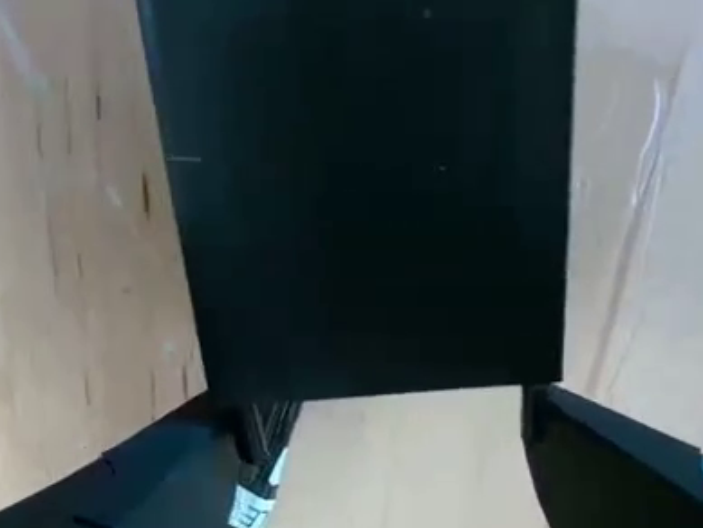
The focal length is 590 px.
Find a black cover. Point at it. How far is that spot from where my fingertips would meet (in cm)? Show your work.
Where the fingertips would meet: at (405, 417), depth ≈ 10.9 cm
Black cover: at (365, 105), depth ≈ 6.8 cm
Forward = object depth - fingertip depth = 6.8 - 10.9 = -4.1 cm
Right of the fingertips ≈ -0.8 cm
Down from the fingertips ≈ -4.3 cm
Distance = sqrt(forward^2 + right^2 + down^2) = sqrt((-4.1)^2 + (-0.8)^2 + (-4.3)^2) = 6.0 cm
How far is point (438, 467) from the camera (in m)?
0.139
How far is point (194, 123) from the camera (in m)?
0.069
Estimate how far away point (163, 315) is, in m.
0.126
